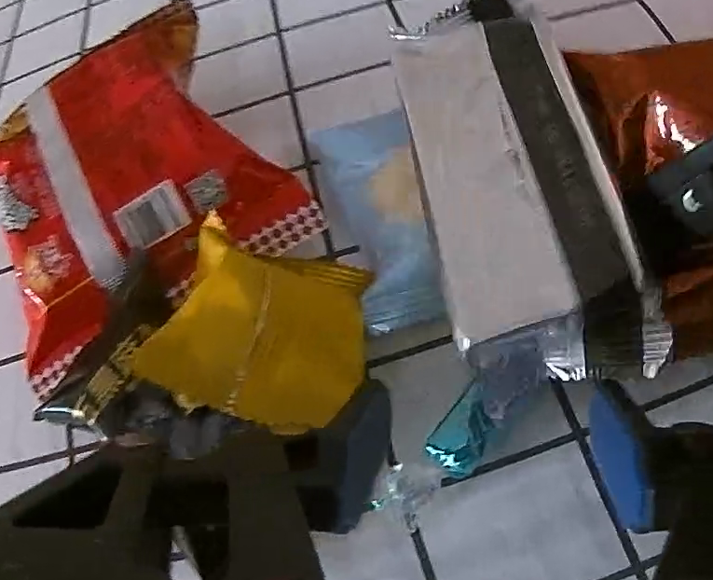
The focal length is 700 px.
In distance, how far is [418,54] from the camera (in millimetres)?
181

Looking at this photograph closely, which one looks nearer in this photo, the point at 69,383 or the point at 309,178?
the point at 69,383

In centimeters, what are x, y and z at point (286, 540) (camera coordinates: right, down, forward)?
(-0.9, 2.8, 7.5)

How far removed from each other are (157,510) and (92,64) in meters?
0.17

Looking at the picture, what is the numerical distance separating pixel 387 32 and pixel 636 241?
15.7 cm

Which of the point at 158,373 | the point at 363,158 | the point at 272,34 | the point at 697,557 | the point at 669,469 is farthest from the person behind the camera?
the point at 272,34

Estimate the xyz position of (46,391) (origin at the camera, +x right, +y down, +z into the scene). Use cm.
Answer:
(-9.2, 3.1, 18.9)

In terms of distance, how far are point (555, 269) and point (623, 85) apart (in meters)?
0.06

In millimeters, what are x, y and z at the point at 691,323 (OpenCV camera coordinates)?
(76, 9, 146)

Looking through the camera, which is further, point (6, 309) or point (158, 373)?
point (6, 309)

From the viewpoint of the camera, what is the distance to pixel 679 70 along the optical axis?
15.8 cm

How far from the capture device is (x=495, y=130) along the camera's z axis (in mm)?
161

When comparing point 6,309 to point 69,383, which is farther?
point 6,309

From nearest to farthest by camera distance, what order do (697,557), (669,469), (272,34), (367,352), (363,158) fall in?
(697,557), (669,469), (367,352), (363,158), (272,34)

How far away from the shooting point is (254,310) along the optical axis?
0.17 m

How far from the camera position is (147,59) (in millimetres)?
209

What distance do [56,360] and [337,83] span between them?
13.8cm

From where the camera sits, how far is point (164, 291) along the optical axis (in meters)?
0.19

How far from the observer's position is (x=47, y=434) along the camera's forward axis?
19.9 cm

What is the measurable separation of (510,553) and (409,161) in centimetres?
11.3

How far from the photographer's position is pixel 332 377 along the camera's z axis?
0.17 metres

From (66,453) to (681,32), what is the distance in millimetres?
258

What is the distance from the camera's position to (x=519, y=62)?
165 millimetres
